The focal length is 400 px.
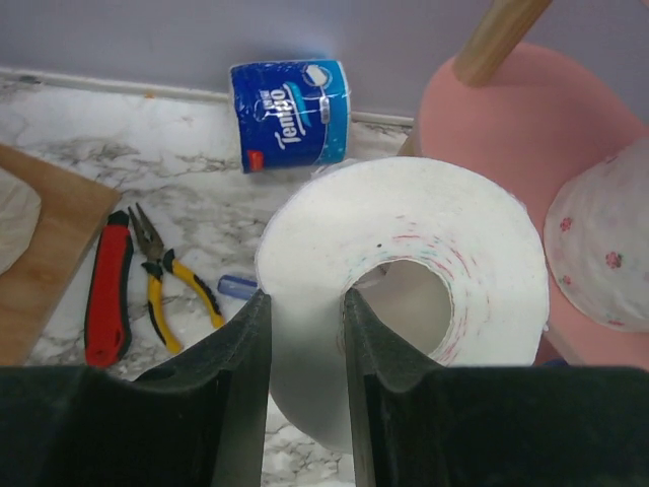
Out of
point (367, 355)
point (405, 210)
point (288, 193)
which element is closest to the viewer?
point (367, 355)

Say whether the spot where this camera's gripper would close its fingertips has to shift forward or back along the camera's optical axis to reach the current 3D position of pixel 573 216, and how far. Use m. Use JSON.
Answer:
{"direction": "forward", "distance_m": 0.093}

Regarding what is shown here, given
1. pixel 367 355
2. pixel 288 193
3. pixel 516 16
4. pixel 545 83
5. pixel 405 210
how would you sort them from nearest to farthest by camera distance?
pixel 367 355
pixel 405 210
pixel 516 16
pixel 545 83
pixel 288 193

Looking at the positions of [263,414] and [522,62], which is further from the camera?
[522,62]

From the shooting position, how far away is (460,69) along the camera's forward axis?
287mm

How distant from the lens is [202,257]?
16.74 inches

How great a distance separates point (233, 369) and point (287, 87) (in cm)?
34.1

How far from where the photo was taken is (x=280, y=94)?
1.210 ft

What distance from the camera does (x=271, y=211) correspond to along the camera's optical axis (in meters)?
0.450

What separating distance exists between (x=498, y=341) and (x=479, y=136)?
0.605ft

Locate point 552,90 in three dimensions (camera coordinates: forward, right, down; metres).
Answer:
(0.302, 0.172, -0.118)

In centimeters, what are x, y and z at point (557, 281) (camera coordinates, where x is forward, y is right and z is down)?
(26.0, 15.1, 2.4)

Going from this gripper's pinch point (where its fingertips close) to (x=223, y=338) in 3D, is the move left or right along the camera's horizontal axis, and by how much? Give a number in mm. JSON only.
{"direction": "left", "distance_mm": 19}

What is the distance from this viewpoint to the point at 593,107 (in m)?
0.303

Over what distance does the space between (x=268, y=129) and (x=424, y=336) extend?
11.14 inches

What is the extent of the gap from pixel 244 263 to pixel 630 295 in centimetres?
33.3

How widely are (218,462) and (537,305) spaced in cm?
11.8

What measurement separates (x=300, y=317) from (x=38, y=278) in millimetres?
367

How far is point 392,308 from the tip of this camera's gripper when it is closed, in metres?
0.032

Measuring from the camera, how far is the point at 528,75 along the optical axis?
0.992 feet

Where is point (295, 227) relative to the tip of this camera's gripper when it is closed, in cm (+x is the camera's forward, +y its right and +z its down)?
(-1.5, -0.5, -2.6)

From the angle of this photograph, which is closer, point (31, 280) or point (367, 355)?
point (367, 355)

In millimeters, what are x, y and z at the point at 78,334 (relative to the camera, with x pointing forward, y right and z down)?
(387, -244, 87)

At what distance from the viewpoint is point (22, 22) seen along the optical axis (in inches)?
15.66

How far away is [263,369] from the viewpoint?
0.103 meters

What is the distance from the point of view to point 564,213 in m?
0.252

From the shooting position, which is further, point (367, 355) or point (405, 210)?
point (405, 210)
